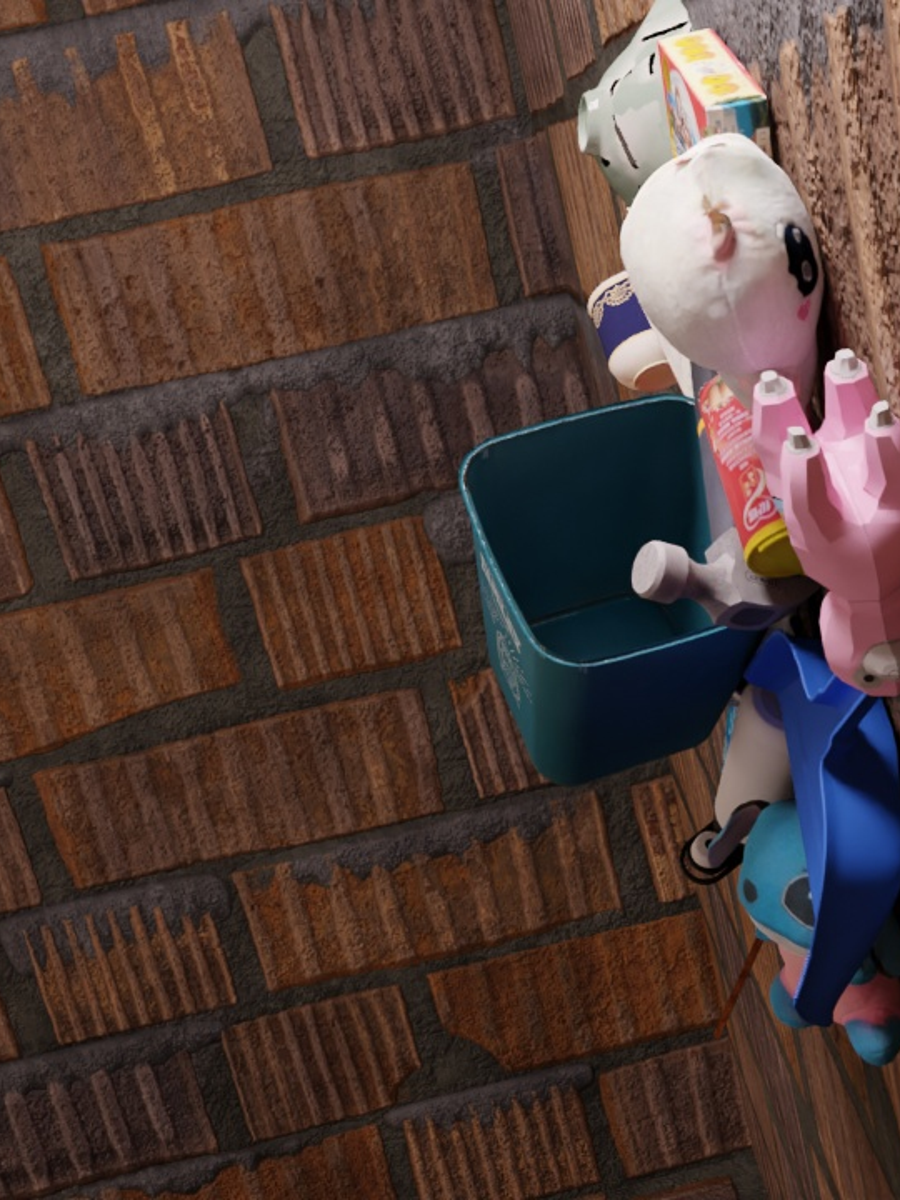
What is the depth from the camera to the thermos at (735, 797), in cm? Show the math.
Edge pixels: (767, 691), (701, 884)
True size across the line of sight ≈ 15.7 cm
Size in the image = √((767 − 701)² + (884 − 691)²) = 204 px
Focal length ≈ 1530 px
Distance from the camera = focal length × true size ÷ size in the image = 1530 × 15.7 ÷ 204 = 117.8 cm
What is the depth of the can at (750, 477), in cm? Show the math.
Edge pixels: (710, 379), (777, 578)
True size across the line of sight ≈ 12.7 cm
Size in the image = √((777 − 710)² + (578 − 379)²) = 210 px
Distance from the camera = focal length × true size ÷ size in the image = 1530 × 12.7 ÷ 210 = 92.5 cm
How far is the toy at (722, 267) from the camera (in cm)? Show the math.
Edge pixels: (742, 135), (742, 402)
True size across the line of sight ≈ 14.7 cm
Size in the image = 402 − 135 = 267 px
Distance from the camera = focal length × true size ÷ size in the image = 1530 × 14.7 ÷ 267 = 84.2 cm
